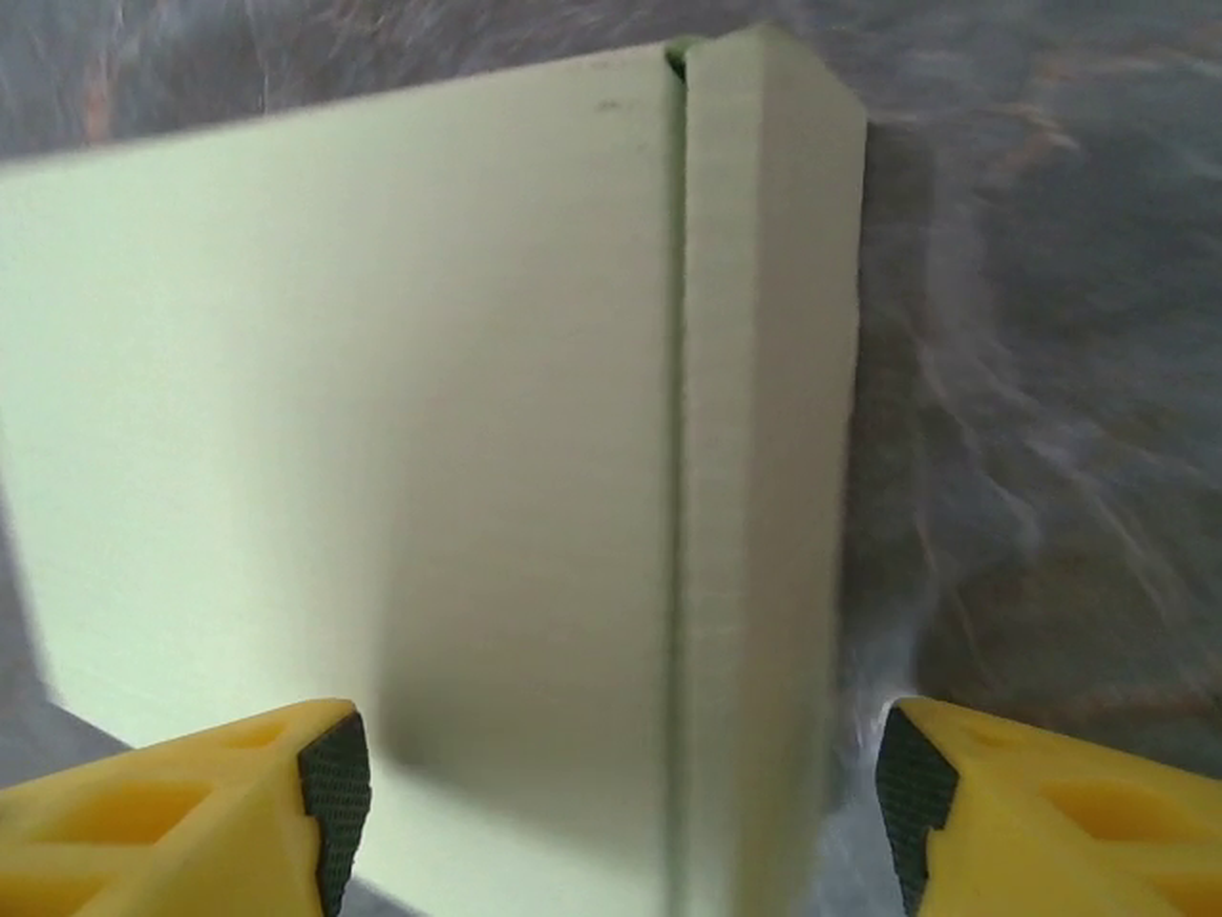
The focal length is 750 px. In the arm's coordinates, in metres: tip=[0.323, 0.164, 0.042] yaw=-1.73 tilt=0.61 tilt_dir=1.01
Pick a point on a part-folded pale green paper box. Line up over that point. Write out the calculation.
Part-folded pale green paper box: at (426, 402)
Spot straight below the gripper: (621, 733)
Error right in the image ≈ -0.019 m
Error up in the image ≈ 0.043 m
Image right, in the arm's axes = (cos(yaw), sin(yaw)) = (cos(-1.73), sin(-1.73)) = (-0.159, -0.987)
Image up, in the arm's axes = (-sin(yaw), cos(yaw)) = (0.987, -0.159)
Move = error right · image right + error up · image up = -0.019 · (-0.159, -0.987) + 0.043 · (0.987, -0.159) = (0.045, 0.012) m
New position = tip + move = (0.323, 0.164) + (0.045, 0.012) = (0.368, 0.176) m
Distance to move = √(0.045² + 0.012²) = 0.047 m
Lined up before moving (within 0.02 m)? 0.047 ≥ 0.02, so no
